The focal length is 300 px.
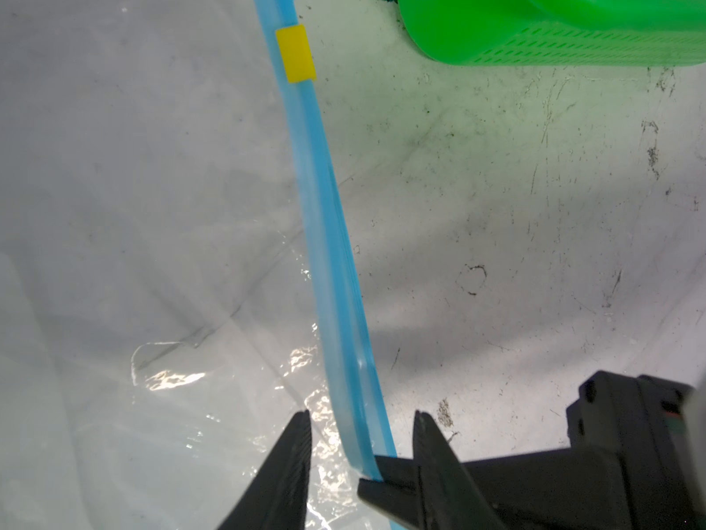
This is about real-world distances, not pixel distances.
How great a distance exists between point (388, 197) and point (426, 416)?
0.394 ft

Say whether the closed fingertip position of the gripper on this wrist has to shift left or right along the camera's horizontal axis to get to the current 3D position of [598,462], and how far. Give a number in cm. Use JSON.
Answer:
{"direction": "right", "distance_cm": 6.8}

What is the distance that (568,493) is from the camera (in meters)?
0.08

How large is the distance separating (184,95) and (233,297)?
9.5 centimetres

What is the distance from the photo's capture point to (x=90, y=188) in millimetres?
138

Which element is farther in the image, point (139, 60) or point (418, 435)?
point (139, 60)

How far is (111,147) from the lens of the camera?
0.14m

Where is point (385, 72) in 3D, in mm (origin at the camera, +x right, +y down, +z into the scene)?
(20, -108, 177)

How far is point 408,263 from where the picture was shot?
184mm

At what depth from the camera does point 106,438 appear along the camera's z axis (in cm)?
14.2

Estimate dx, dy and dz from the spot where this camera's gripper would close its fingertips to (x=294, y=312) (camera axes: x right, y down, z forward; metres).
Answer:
(-0.035, -0.026, 0.070)

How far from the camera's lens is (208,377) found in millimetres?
154

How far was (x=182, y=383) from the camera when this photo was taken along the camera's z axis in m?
0.15

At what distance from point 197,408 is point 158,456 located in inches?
1.00

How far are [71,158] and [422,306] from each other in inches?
7.44

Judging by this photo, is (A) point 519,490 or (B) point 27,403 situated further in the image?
(B) point 27,403

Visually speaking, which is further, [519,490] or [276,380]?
[276,380]

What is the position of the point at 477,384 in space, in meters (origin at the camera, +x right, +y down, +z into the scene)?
(0.085, 0.076, 0.201)

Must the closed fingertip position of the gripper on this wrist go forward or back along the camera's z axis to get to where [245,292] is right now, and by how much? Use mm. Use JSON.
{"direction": "forward", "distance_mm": 63}

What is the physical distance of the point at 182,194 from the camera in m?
0.15

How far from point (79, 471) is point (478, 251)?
0.775 feet

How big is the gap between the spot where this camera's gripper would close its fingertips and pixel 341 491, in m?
0.11

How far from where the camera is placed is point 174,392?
15.0 centimetres

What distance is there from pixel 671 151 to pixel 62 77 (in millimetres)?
435

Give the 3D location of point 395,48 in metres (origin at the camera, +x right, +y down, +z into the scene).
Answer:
(0.026, -0.122, 0.178)
